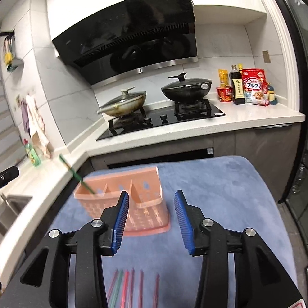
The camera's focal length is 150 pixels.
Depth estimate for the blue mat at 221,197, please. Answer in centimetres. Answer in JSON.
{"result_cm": 35.6}
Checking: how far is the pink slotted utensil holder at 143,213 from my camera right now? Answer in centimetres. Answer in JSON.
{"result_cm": 28.2}
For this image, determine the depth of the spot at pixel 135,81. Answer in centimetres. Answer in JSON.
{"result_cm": 109.3}
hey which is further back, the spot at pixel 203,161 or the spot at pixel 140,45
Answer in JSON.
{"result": "spot at pixel 140,45"}
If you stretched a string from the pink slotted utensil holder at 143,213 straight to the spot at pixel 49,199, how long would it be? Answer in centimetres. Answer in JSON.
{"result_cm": 44.2}
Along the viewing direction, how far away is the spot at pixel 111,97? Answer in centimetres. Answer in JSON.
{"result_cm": 118.2}
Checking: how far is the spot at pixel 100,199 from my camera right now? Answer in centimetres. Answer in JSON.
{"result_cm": 26.5}
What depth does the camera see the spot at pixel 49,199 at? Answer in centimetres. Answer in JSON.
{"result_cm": 46.3}
